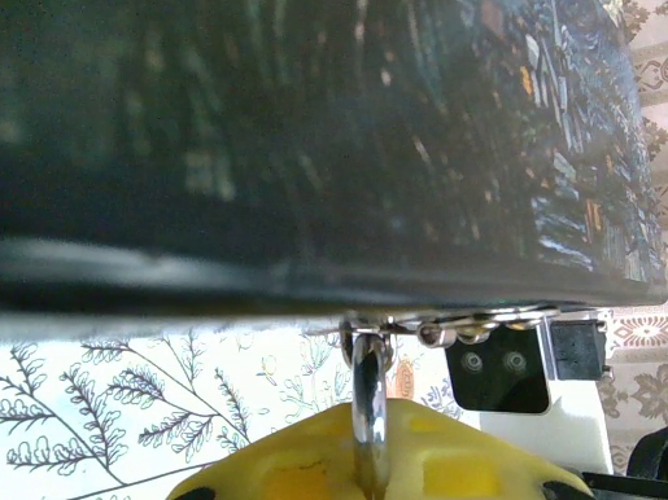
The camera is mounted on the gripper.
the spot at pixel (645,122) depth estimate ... 54 centimetres
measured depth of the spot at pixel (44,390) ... 11 centimetres
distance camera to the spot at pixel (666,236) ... 53 centimetres
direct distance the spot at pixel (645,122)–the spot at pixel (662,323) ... 22 centimetres
